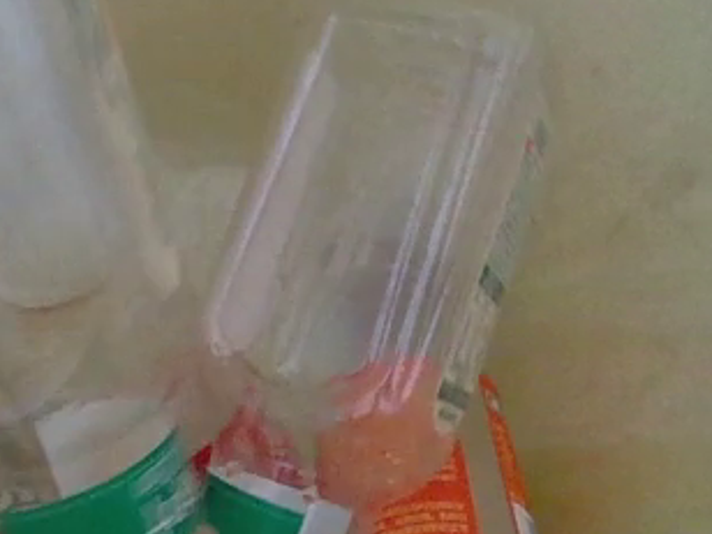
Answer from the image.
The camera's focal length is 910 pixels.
the spot at [357, 202] z distance from camera:
8.2 in
Euclidean distance the spot at [199, 3] to the spot at [357, 202]:
2.5 in
depth reading for the spot at [669, 465]:
8.8 in
the spot at [199, 3] camera distance:
8.5 in
the spot at [604, 491] compared to the spot at [380, 176], nearer:
the spot at [380, 176]
